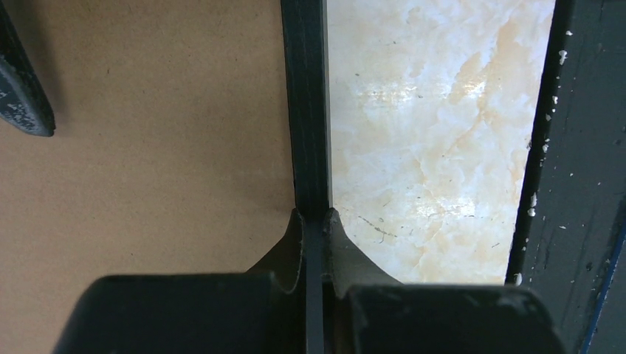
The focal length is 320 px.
**Question:** What's the spatial distance between the point at [112, 69] and the point at [392, 106]? Give it in cm. Just the number.
**Answer:** 15.4

**Question:** In three-dimensional space, how far apart are the point at [588, 186] and the board at [147, 147]? Give it in cm. Just the number.
**Answer:** 27.4

**Question:** quick check: the point at [112, 69] or the point at [588, 186] closer to cam?
**Answer:** point at [112, 69]

**Question:** Can you see whether the point at [311, 104] or the board at [147, 147] is farther from the camera?
**Answer:** board at [147, 147]

**Question:** Give the depth of the point at [93, 159] relative to the camera. Give it in cm. Just the number.
**Answer:** 18.2

**Question:** what is distance of the point at [252, 221] to the camera
Give it in cm. Just the number.
**Answer:** 19.5

**Question:** So how far is the point at [93, 159] from the point at [311, 104]? Give it in cm. Just the number.
**Answer:** 13.7

**Question:** What depth does the camera see the point at [392, 106] at? Give it in cm. Just the number.
**Answer:** 19.1

